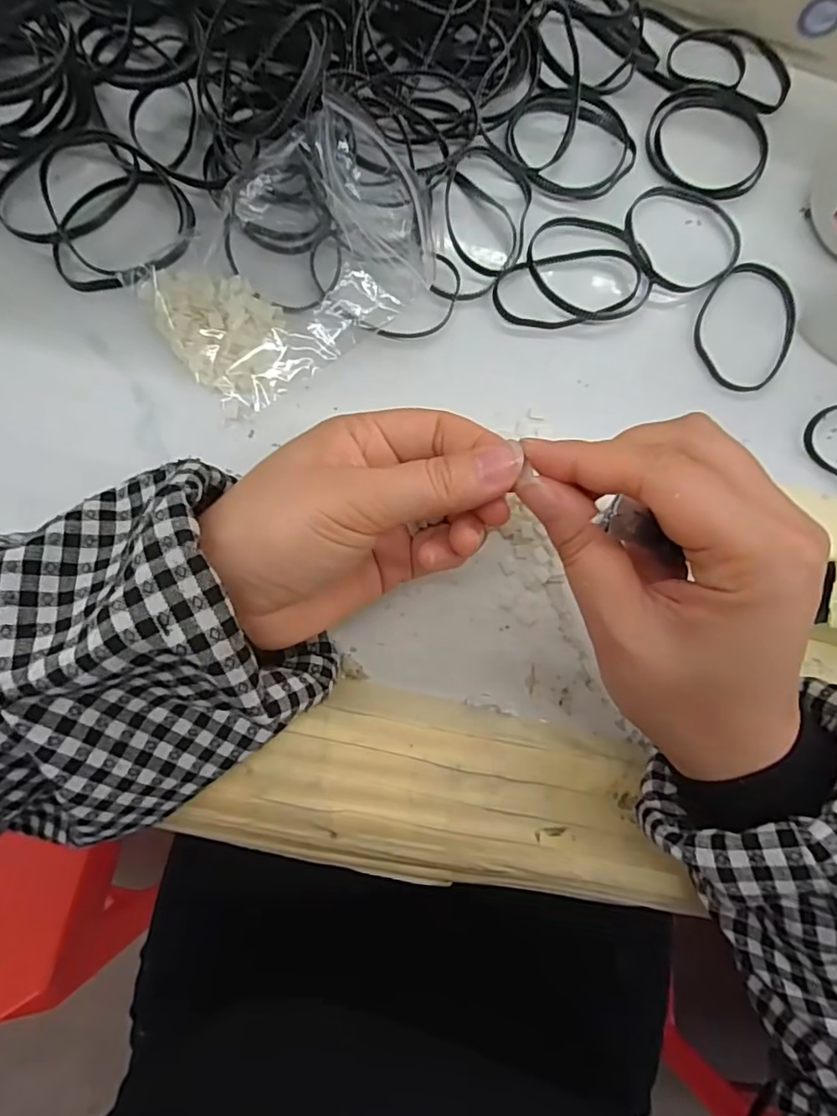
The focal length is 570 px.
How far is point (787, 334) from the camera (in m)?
0.282
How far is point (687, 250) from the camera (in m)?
0.282
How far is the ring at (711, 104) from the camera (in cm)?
29.6
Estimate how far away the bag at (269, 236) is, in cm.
25.4
